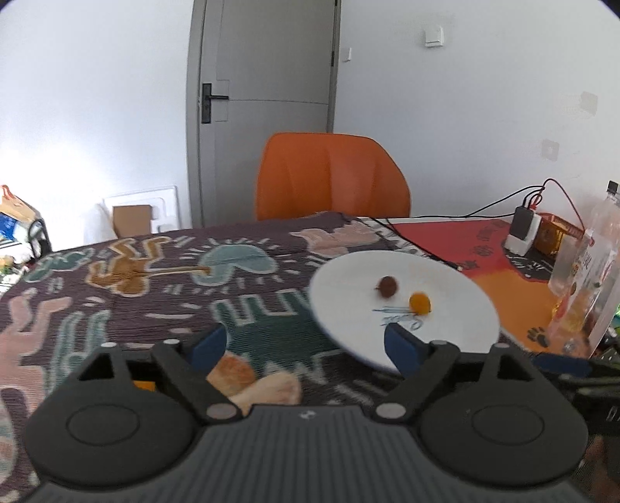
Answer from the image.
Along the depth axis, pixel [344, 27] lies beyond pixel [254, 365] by 41.6 inches.
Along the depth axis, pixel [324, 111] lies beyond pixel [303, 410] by 60.8 inches.
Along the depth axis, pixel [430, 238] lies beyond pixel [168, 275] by 7.3 inches.
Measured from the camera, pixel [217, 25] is 44.3 inches away.
